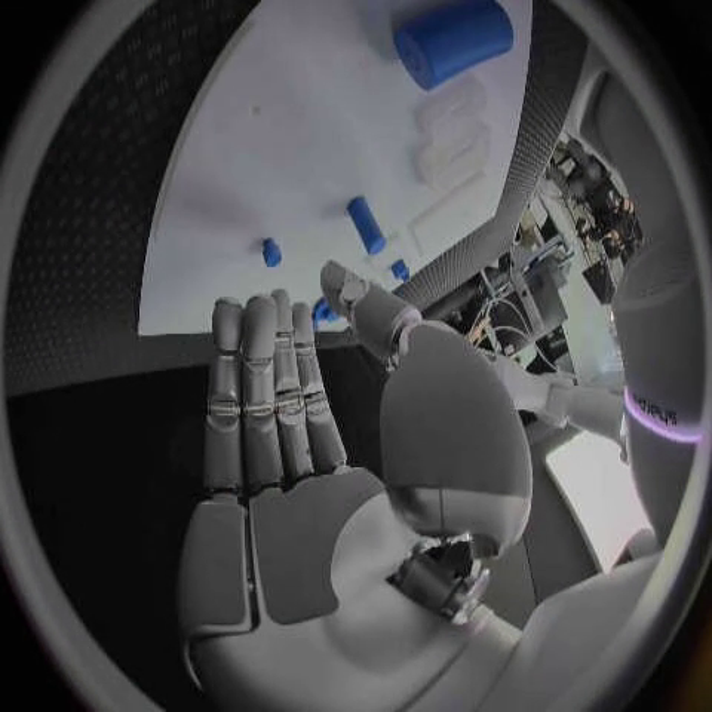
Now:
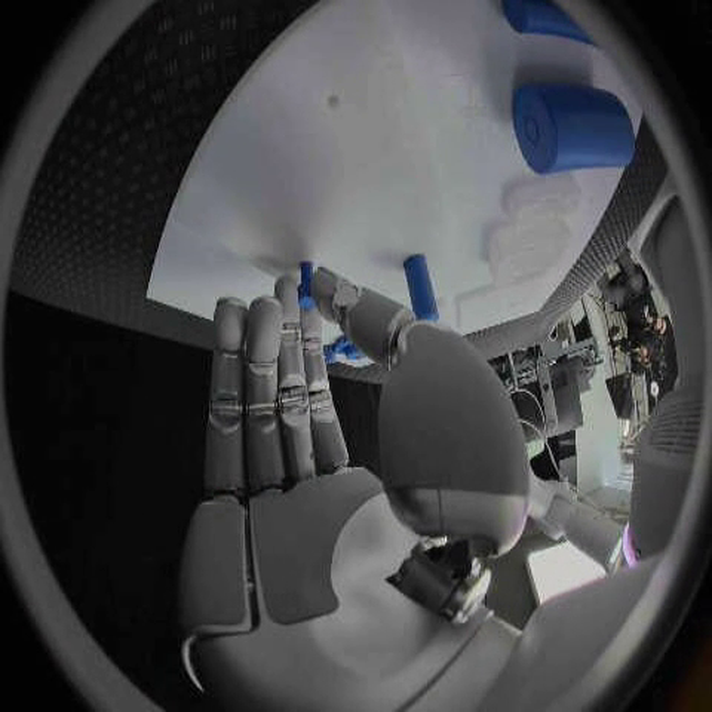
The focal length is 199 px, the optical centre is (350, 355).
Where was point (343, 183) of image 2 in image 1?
[280, 163]
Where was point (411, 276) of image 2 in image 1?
[356, 216]
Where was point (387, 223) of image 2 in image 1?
[325, 181]
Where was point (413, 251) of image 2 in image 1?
[352, 196]
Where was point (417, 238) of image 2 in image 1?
[354, 184]
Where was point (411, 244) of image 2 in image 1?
[350, 191]
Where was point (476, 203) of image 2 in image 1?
[395, 136]
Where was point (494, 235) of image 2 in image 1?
[421, 156]
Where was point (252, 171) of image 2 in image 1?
[210, 181]
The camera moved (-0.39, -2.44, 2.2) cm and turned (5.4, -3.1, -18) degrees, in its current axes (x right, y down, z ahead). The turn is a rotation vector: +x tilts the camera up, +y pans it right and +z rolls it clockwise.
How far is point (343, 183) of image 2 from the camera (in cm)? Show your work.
Same point in image 1: (280, 163)
Lens distortion: too large to triangulate
Depth by eye ≈ 8.3 cm
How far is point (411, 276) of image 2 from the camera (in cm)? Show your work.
Same point in image 1: (356, 216)
Lens distortion: too large to triangulate
Depth by eye ≈ 12.7 cm
